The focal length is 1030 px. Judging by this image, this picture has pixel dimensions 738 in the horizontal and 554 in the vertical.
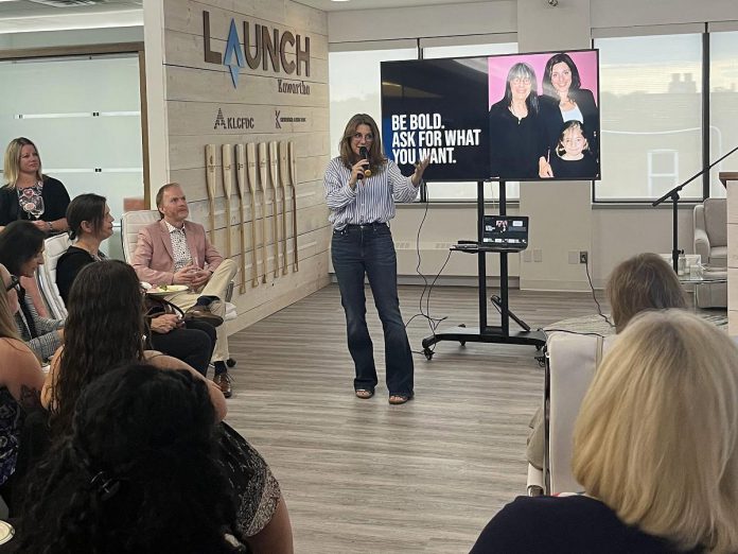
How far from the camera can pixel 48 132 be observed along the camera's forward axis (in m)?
7.88

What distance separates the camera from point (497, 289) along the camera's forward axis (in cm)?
977

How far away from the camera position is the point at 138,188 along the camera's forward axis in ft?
25.4

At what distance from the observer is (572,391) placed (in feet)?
9.63

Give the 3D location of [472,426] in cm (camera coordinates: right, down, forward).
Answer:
(54, 78, 539)

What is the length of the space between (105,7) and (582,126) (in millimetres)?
3601

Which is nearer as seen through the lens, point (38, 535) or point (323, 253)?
point (38, 535)

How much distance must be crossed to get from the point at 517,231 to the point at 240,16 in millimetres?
2841

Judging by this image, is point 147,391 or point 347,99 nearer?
point 147,391

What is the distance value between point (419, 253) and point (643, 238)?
2126mm

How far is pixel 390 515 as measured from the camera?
13.6 ft

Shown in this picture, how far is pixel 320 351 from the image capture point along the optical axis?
7.31 meters

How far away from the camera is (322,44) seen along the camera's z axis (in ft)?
33.0

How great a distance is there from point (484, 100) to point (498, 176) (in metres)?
0.54

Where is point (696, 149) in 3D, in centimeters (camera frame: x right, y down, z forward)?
(299, -117, 941)

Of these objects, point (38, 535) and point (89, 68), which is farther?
point (89, 68)

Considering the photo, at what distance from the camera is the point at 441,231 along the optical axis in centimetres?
1010

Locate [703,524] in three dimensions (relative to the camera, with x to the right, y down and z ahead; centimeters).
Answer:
(46, 34, 143)

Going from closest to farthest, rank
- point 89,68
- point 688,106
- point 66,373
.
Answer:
point 66,373, point 89,68, point 688,106

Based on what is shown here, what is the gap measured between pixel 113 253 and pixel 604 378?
6759 mm

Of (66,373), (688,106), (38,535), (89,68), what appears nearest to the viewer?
(38,535)

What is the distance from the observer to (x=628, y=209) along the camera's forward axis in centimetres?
955

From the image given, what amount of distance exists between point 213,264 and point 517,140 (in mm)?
2210
